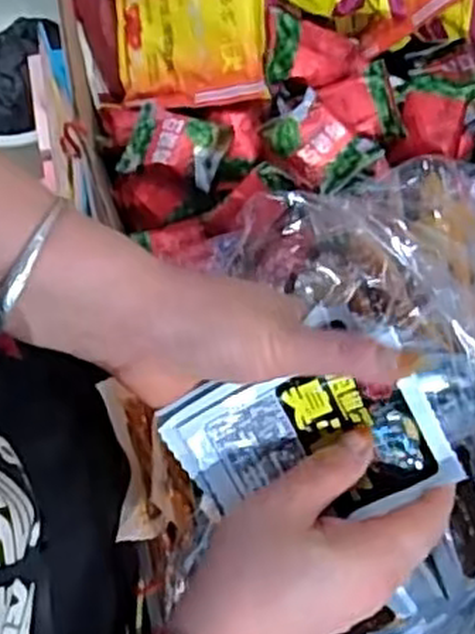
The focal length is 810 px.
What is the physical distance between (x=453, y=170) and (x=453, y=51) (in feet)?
0.443

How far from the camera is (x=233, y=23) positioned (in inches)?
21.67

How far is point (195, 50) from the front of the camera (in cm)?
56.2

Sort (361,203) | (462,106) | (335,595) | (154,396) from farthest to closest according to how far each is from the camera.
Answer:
(462,106) > (361,203) > (154,396) > (335,595)

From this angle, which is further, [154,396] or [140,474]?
[140,474]

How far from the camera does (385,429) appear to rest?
1.319 ft

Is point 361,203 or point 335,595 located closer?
point 335,595

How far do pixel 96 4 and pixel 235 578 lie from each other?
453 millimetres

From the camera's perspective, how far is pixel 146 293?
1.153 ft

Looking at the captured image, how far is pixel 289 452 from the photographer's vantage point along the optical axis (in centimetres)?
39.6

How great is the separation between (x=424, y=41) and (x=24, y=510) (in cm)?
47.3

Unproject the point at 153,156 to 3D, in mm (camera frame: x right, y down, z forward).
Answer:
(-57, -109, 541)

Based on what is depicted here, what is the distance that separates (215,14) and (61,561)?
0.375 meters

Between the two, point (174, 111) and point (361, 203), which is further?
point (174, 111)

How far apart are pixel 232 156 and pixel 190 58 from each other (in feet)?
0.269

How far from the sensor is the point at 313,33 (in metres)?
0.544

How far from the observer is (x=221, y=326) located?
354mm

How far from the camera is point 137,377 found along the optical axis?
374 millimetres

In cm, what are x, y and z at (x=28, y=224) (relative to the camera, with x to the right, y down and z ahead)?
(-9.0, -4.0, 34.6)

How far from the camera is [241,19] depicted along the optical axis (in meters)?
0.551

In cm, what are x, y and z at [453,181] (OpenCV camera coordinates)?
(13.1, -8.3, 48.8)

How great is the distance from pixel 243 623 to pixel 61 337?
0.468 feet

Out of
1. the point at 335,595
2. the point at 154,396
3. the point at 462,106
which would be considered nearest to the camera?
the point at 335,595
